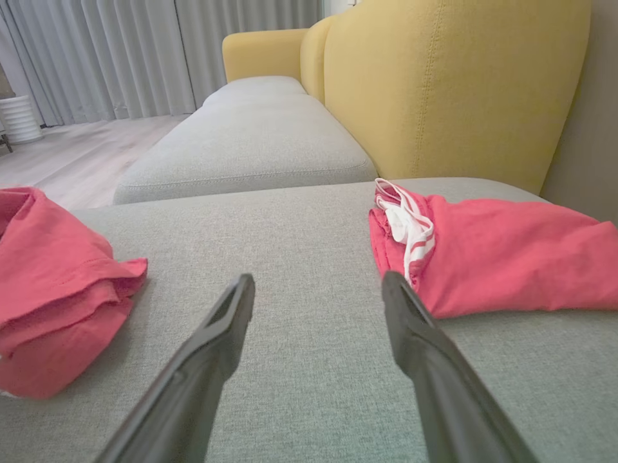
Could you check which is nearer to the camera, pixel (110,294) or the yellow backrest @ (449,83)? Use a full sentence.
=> In the depth comparison of pixel (110,294) and the yellow backrest @ (449,83), the closer one is pixel (110,294).
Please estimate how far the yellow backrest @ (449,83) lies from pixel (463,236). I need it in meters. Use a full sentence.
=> The direct distance between the yellow backrest @ (449,83) and pixel (463,236) works out to 0.392m.
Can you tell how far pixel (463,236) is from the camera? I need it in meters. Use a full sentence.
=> The z-distance from the camera to pixel (463,236) is 0.256m.
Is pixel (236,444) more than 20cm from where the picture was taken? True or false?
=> False.
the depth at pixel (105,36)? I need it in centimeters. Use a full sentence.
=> The distance between the lens and pixel (105,36) is 321.5cm.
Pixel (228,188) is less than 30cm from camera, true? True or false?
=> False.
